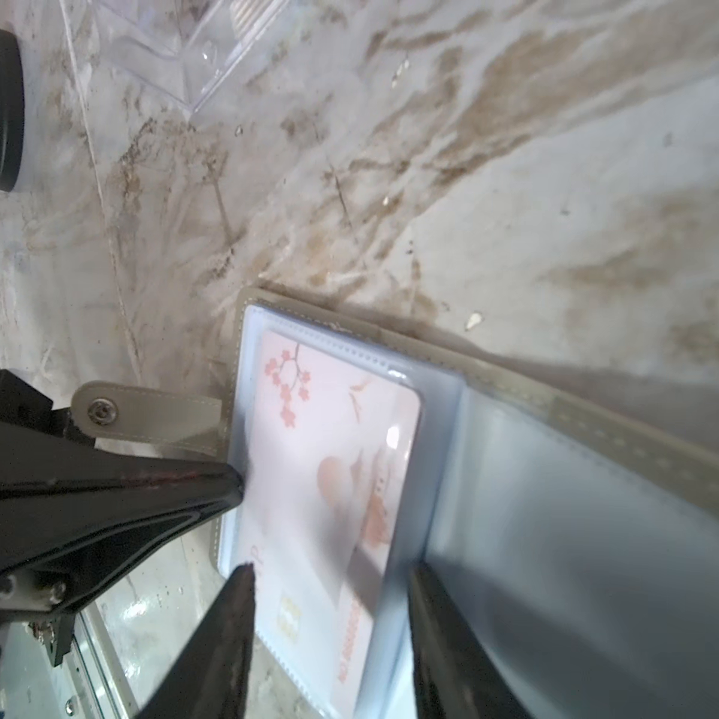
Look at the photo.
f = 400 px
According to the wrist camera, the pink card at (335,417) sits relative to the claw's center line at 3.0 centimetres up.
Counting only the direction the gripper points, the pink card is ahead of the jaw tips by 2.1 centimetres.
